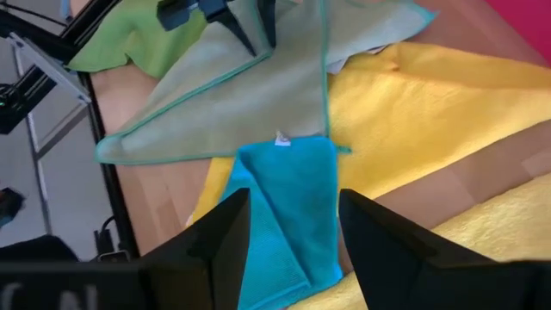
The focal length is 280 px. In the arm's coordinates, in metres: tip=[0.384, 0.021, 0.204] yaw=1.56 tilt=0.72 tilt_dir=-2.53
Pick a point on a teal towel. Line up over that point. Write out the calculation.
Teal towel: pixel (287, 173)
Going straight down, the gripper lands at: (376, 206)
Offset right in the image ≈ -0.094 m
Offset up in the image ≈ 0.038 m
Image right, in the arm's axes = (cos(yaw), sin(yaw)) = (cos(1.56), sin(1.56)) = (0.011, 1.000)
Image up, in the arm's axes = (-sin(yaw), cos(yaw)) = (-1.000, 0.011)
Move = offset right × image right + offset up × image up = -0.094 × (0.011, 1.000) + 0.038 × (-1.000, 0.011) = (-0.039, -0.094) m
Target = tip + move = (0.384, 0.021) + (-0.039, -0.094) = (0.345, -0.073) m
Length of the move = √((-0.039)² + (-0.094)²) = 0.102 m
Already lined up (within 0.02 m)? 0.102 ≥ 0.02, so no
